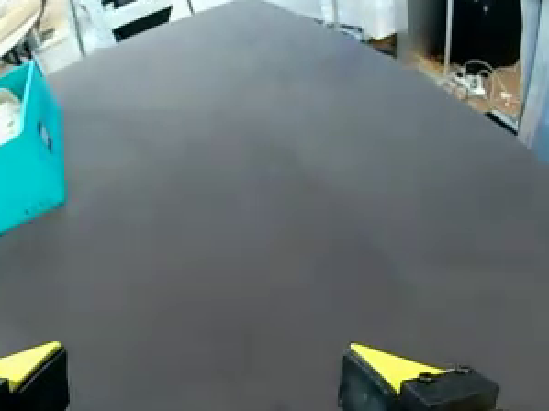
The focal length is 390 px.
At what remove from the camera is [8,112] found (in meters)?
0.57

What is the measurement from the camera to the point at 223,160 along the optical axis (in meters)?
0.55

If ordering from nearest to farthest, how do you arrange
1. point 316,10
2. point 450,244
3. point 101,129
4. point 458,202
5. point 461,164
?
point 450,244 < point 458,202 < point 461,164 < point 101,129 < point 316,10

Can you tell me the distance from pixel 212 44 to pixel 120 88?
246 mm

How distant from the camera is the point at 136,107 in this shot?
0.70 meters

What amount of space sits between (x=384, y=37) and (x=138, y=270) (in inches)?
86.05

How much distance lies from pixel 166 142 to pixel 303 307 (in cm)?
36.6

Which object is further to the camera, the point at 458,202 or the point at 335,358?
the point at 458,202

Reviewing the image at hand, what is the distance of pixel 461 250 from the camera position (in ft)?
1.30

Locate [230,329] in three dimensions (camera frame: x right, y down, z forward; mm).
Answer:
(-41, 123, 370)

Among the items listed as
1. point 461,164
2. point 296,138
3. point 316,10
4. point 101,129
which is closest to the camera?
point 461,164

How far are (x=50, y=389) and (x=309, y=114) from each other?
0.56 m

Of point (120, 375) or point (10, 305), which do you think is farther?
point (10, 305)

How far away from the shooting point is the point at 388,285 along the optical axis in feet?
1.25

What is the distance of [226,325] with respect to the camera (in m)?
0.37

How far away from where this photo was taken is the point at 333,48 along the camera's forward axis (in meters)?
0.76

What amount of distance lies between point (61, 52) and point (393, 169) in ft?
8.40

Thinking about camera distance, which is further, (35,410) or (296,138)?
(296,138)

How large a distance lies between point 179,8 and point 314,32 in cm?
317.4

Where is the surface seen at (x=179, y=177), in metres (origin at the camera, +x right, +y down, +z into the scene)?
(-0.135, -0.041, 0.540)

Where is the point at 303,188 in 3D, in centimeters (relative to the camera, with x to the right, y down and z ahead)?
(3.8, -2.2, 49.3)

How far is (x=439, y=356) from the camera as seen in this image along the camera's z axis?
1.055ft

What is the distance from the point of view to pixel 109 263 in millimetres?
445
